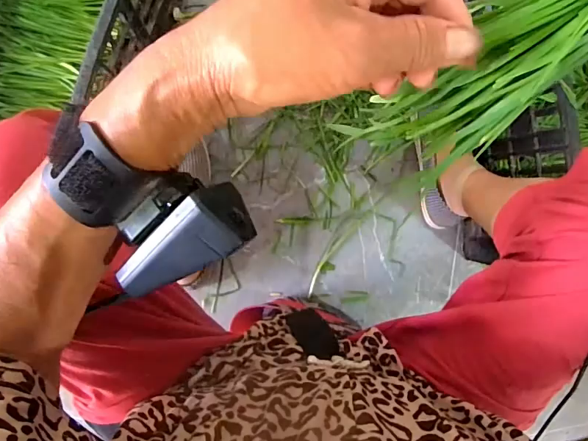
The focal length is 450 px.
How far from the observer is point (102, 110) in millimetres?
163

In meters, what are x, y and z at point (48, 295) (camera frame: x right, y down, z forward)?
(-0.119, 0.040, 0.195)

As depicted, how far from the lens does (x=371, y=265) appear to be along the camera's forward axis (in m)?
0.683

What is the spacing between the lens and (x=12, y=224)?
176mm

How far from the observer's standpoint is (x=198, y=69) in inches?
5.90

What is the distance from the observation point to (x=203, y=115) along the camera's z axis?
0.169 meters

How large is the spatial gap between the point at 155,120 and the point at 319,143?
0.506m

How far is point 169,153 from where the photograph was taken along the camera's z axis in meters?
0.180

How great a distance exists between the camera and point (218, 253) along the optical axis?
0.190 meters

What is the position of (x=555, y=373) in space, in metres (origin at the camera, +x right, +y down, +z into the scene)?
(0.199, 0.129, 0.299)

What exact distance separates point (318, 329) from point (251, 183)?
0.978 feet

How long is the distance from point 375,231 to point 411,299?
0.409 feet

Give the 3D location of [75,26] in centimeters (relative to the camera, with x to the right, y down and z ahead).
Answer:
(-30.3, -24.7, 51.7)

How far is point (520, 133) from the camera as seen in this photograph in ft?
1.711

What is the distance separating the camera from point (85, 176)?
164 millimetres
